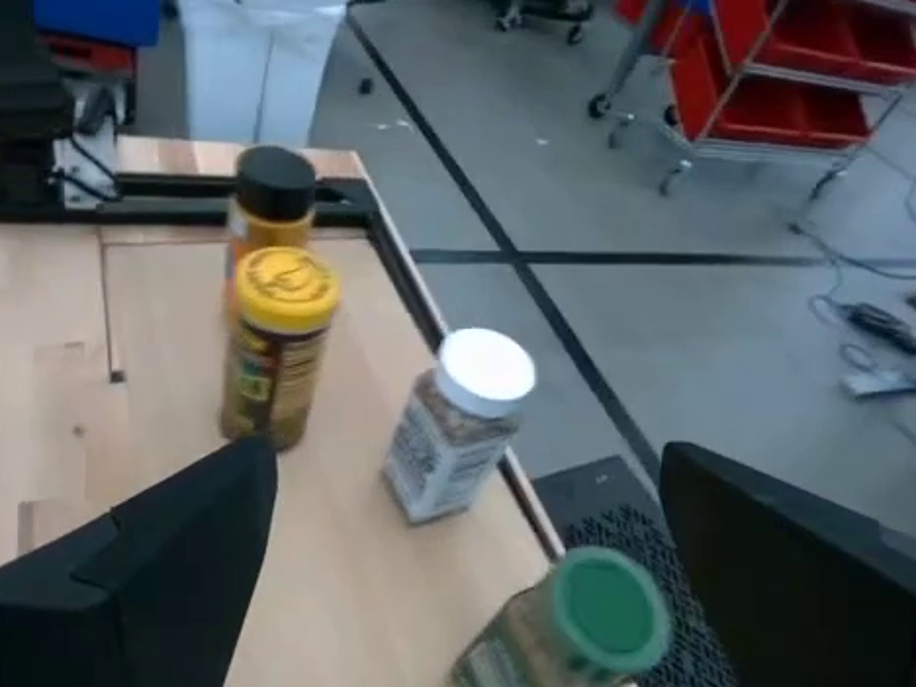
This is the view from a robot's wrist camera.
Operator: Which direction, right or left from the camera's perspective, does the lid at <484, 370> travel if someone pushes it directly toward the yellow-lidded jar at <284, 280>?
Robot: left
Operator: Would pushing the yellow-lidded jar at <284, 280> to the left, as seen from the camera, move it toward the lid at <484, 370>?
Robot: no
